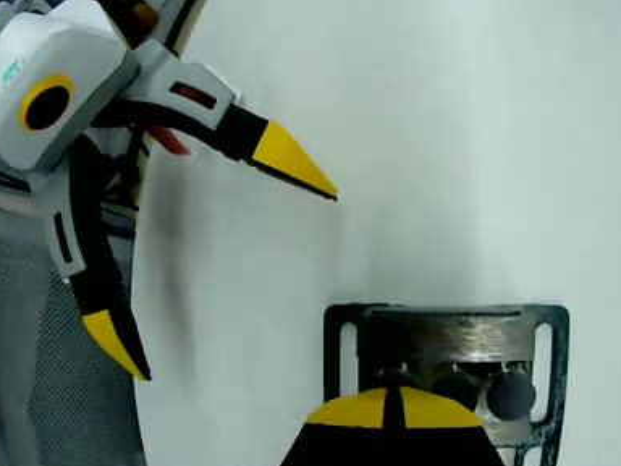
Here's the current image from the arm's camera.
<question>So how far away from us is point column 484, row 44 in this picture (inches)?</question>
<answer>7.4 in</answer>
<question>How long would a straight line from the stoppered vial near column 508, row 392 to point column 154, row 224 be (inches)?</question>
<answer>10.5 in</answer>
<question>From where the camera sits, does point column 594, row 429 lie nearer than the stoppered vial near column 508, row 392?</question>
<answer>nope</answer>
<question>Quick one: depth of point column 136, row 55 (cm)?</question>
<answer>14.3 cm</answer>
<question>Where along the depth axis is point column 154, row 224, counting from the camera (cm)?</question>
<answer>26.5 cm</answer>
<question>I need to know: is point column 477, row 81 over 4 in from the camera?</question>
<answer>yep</answer>
